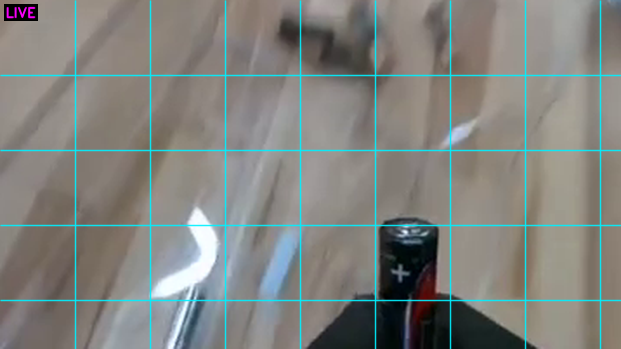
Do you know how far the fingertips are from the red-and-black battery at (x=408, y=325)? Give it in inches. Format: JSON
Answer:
{"estimate_in": 0.3}
